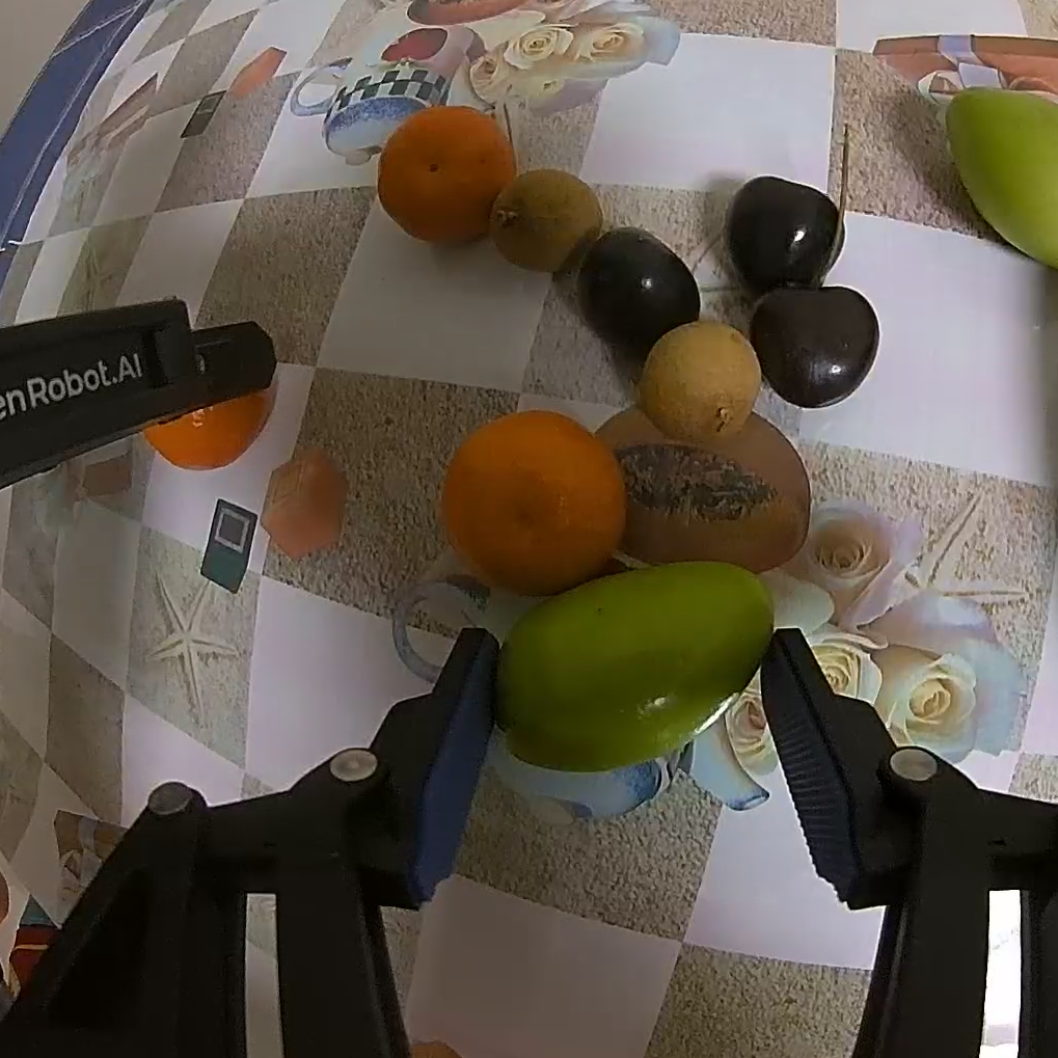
**Question:** From the camera's view, does putting your hand on the left side of the green mango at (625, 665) and pushing move the green mango toward the green fruit at (1040, 172)?
a: yes
b: no
**Answer:** a: yes

**Question:** Would the left-right distance between the green mango and the green fruit at (1040, 172) start shrinking if the green mango rolled toward the right of the picture?
a: yes
b: no
**Answer:** a: yes

